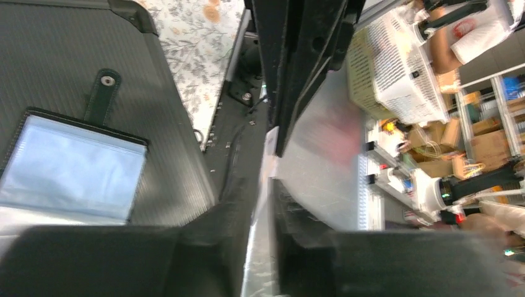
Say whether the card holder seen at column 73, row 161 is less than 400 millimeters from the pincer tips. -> Yes
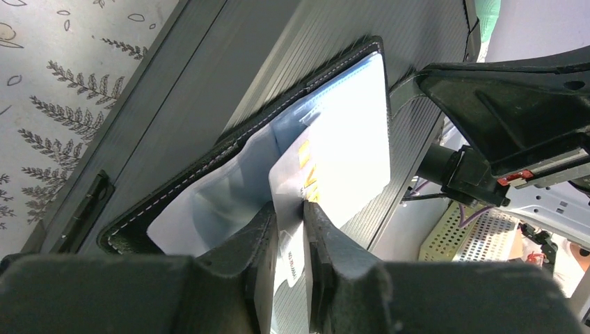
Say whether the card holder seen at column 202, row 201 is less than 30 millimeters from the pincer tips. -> No
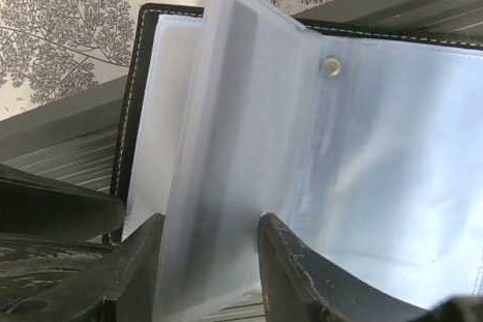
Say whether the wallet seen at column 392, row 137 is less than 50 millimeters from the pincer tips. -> No
